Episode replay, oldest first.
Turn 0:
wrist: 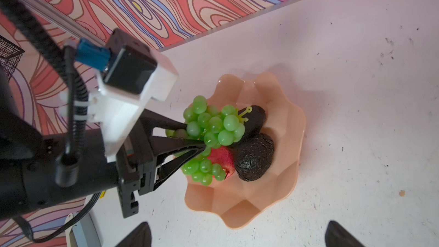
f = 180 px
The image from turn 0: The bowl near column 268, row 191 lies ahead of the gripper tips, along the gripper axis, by 0.156 m.
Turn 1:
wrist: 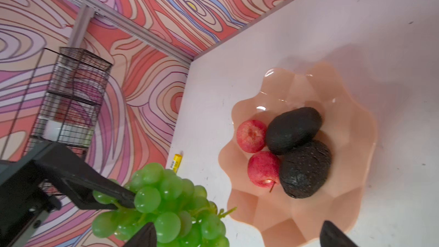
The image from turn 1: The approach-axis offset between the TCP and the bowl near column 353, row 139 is 0.126 m.
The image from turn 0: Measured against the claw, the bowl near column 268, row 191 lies right.
